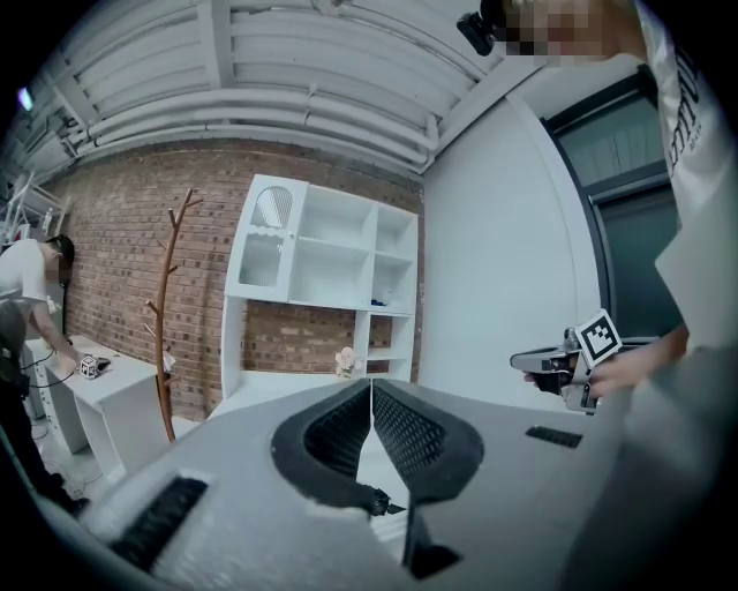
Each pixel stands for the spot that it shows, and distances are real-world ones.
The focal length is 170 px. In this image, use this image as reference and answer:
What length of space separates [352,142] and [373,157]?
270mm

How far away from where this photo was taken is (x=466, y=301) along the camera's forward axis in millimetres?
1038

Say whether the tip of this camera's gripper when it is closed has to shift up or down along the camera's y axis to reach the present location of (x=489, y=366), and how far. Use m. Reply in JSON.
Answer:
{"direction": "down", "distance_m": 0.350}

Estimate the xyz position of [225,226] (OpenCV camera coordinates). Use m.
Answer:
(-0.952, -0.451, 0.936)

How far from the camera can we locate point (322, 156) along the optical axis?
4.009 ft

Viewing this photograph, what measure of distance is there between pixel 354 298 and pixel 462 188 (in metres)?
1.15

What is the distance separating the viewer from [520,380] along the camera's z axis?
641 millimetres

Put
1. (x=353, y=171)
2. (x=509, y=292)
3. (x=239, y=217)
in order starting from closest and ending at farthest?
(x=509, y=292) < (x=239, y=217) < (x=353, y=171)

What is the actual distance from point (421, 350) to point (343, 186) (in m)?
1.48

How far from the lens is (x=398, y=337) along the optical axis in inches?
43.45

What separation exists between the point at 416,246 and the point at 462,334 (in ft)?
2.09

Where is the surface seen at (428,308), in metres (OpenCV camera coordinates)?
(0.488, 0.118, 1.365)

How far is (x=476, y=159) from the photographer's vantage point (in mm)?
969

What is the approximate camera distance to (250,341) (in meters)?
0.95

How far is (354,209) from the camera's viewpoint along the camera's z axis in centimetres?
104.8

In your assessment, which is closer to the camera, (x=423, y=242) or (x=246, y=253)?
(x=246, y=253)

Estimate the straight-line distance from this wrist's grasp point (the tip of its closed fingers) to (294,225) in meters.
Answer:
0.86

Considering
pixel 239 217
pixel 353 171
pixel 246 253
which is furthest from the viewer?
pixel 353 171

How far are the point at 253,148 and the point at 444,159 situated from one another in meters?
1.66

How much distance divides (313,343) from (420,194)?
1.63 meters

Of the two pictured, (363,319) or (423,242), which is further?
(423,242)

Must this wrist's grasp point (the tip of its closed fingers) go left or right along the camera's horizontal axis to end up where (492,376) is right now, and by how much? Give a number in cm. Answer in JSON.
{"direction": "right", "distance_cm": 67.8}

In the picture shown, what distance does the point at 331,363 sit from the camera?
3.645ft

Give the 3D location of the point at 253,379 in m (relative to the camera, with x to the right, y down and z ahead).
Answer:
(-0.671, 0.498, 0.856)

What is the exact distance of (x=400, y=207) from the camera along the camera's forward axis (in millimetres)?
1435

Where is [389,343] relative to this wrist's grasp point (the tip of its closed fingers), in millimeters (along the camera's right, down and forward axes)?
(150, 314, 1158)
